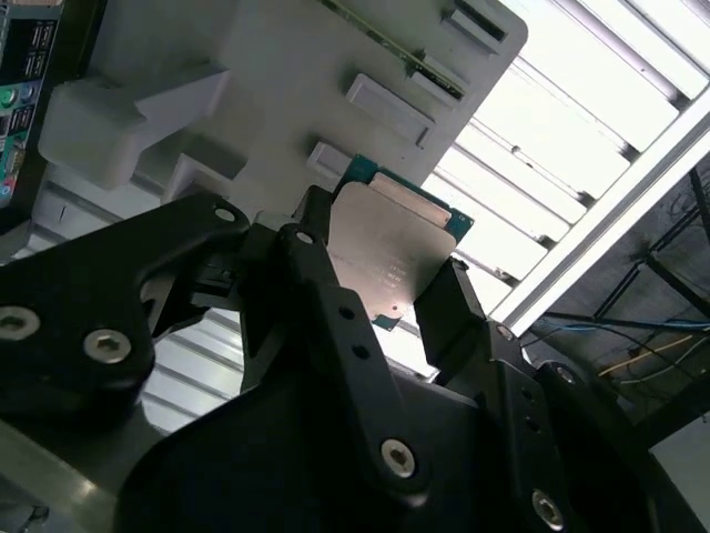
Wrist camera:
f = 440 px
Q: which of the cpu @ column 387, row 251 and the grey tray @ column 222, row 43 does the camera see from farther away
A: The grey tray.
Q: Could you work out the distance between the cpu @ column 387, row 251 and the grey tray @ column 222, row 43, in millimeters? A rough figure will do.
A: About 193 mm.
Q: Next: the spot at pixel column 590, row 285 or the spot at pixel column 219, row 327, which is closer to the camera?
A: The spot at pixel column 219, row 327.
